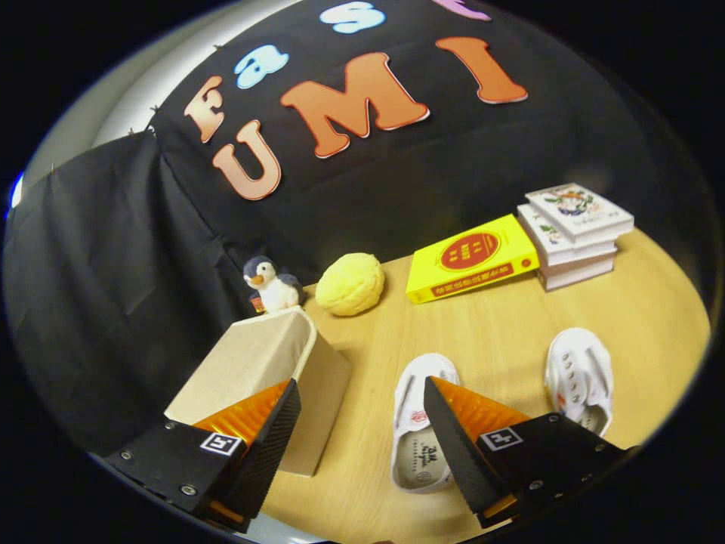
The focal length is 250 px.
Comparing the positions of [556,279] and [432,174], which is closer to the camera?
[556,279]

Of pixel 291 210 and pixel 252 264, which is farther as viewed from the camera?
pixel 291 210

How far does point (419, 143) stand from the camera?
1.882 feet

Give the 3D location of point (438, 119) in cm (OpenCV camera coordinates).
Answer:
(20.1, -46.5, 51.5)

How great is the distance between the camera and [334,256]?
34.91 inches

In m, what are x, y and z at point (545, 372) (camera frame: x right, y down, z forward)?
(0.242, 0.146, 0.232)

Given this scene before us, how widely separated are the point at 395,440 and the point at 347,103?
0.836 metres

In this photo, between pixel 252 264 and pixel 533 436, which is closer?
pixel 533 436

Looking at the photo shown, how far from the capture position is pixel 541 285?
37.8 cm

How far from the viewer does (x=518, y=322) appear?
0.340m

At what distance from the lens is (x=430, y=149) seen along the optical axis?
1.894 feet

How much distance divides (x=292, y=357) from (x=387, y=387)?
160mm

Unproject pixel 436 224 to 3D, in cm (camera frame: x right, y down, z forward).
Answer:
(22.0, -16.2, 70.0)

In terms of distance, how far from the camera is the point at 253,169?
754mm

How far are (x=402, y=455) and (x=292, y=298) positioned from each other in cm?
55.7

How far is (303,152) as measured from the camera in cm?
67.0

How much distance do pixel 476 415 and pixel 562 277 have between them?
1.328 ft

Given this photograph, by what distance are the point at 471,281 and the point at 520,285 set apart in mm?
102

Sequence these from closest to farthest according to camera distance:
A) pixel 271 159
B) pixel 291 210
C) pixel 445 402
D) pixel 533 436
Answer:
pixel 533 436 < pixel 445 402 < pixel 271 159 < pixel 291 210

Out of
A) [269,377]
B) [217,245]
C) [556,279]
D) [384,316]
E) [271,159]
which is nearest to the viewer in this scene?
[269,377]

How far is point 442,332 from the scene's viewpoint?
40.6 centimetres

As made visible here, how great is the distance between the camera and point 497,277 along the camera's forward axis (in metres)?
0.415

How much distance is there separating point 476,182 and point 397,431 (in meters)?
0.675
